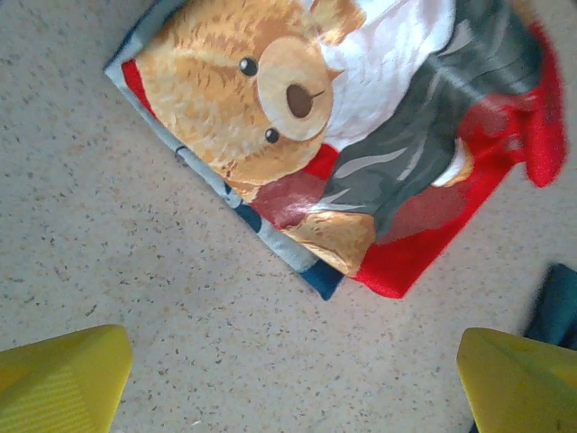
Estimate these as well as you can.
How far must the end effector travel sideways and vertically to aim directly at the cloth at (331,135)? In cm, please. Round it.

right: 2 cm, then up: 2 cm

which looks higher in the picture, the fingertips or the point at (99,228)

the point at (99,228)

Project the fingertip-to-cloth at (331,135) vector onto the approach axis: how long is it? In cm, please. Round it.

about 13 cm

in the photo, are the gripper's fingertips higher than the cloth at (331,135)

no

